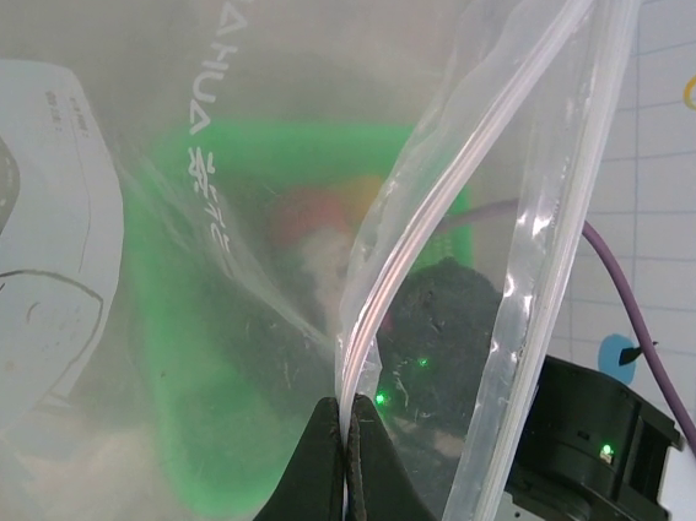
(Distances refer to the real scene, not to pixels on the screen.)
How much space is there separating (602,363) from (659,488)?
518 millimetres

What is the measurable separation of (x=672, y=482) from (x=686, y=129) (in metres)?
0.56

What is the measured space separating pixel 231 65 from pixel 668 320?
2.148 feet

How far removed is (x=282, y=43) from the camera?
0.45 metres

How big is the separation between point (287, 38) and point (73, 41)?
0.20m

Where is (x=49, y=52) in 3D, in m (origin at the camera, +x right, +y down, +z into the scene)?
(-0.199, -0.139, 0.311)

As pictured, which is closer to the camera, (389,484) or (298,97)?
(389,484)

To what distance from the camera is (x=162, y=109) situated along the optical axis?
36.5cm

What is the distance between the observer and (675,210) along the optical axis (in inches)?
25.92

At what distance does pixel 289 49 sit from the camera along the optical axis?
18.10 inches

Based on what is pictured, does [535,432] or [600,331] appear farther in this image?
[600,331]

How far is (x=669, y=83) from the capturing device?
2.147 feet

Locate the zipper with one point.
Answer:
[395,267]

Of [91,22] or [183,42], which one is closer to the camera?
[91,22]

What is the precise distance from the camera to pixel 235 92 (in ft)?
1.37

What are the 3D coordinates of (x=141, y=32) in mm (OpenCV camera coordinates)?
(-156, -172, 355)

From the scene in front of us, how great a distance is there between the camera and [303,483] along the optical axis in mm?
63

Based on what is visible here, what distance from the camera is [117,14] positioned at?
1.118 feet
